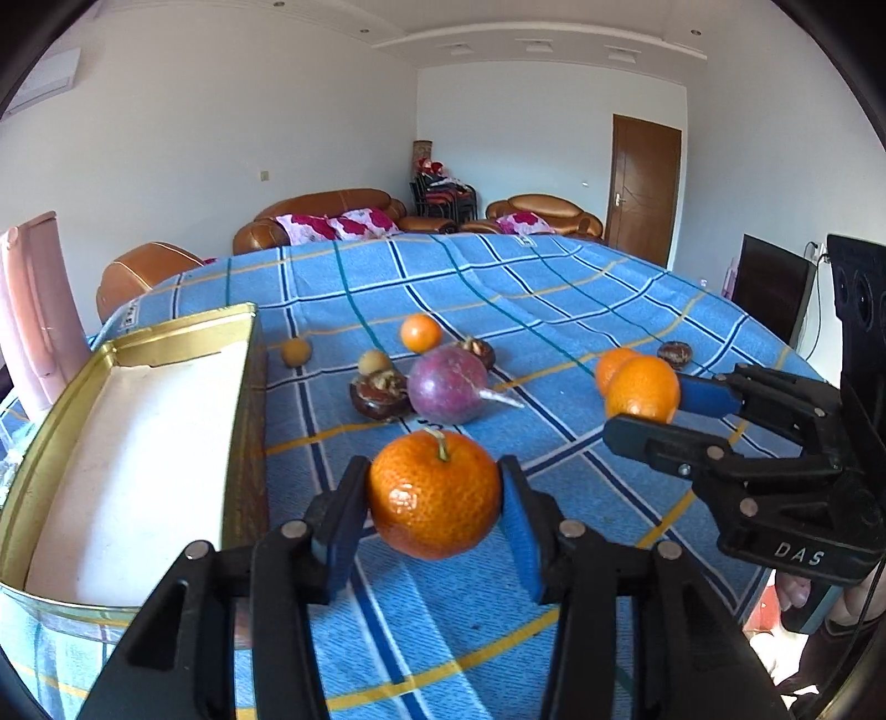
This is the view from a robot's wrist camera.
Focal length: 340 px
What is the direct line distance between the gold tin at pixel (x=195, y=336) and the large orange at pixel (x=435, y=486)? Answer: 311 mm
